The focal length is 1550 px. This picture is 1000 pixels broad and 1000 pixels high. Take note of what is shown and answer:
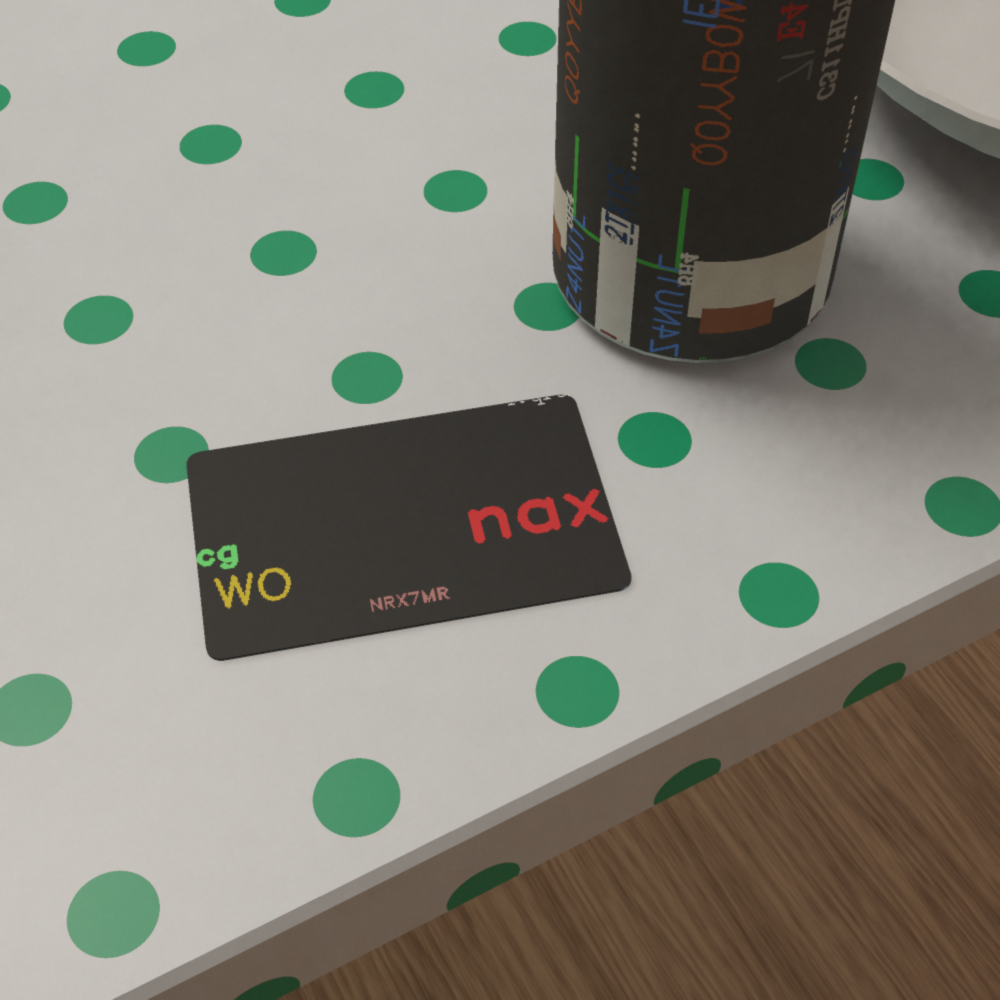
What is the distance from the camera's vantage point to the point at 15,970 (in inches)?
10.43

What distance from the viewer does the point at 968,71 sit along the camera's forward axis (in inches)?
16.21

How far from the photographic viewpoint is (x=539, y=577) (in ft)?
1.031

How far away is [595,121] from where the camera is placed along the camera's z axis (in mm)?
310

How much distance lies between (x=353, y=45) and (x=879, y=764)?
38.98 inches

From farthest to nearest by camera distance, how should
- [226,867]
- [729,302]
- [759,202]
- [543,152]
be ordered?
[543,152]
[729,302]
[759,202]
[226,867]

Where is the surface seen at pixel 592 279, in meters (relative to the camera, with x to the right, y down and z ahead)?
(0.020, -0.049, 0.342)

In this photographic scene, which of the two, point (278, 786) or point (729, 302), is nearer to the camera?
point (278, 786)

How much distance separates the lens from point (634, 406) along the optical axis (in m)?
0.344

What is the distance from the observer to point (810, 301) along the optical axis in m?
0.345

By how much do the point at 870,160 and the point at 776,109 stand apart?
0.111 meters

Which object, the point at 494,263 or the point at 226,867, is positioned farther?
the point at 494,263

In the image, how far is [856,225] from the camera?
0.380 meters

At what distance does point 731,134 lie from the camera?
29.7cm

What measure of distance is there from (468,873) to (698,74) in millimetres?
155

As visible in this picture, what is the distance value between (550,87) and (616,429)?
4.79 inches

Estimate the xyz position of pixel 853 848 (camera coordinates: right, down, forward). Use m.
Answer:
(0.282, 0.278, 1.239)
